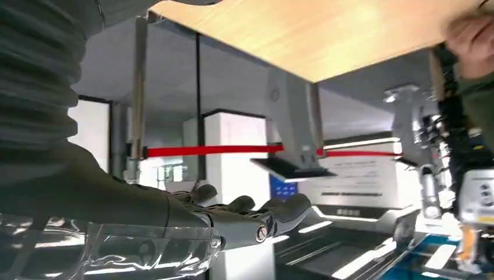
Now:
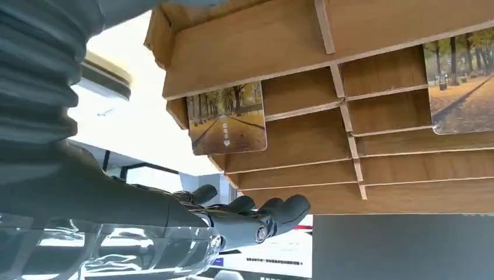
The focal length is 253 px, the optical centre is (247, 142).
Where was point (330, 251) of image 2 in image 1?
out of view
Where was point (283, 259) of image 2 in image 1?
[360, 192]
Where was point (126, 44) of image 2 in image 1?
out of view
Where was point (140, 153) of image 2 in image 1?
[273, 52]
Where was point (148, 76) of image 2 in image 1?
out of view
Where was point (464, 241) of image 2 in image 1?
out of view
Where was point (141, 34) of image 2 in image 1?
out of view
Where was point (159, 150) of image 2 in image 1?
[297, 42]
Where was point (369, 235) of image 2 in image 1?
out of view
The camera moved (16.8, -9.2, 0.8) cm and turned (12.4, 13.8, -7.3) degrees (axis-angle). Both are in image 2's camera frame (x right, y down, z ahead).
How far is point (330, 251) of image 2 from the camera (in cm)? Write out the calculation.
Match in image 1: out of view, so can't triangulate
Depth by eye ≈ 28.1 cm
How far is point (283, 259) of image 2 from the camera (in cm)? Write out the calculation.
Match in image 1: (360, 192)
Lens distortion: small
Without the rotation = (360, 192) rotated by (-12.4, -13.8, 7.3) degrees = (288, 257)
Disparity in x = 288 − 283 = 5 px, too small to triangulate
Depth by eye ≈ 644.5 cm
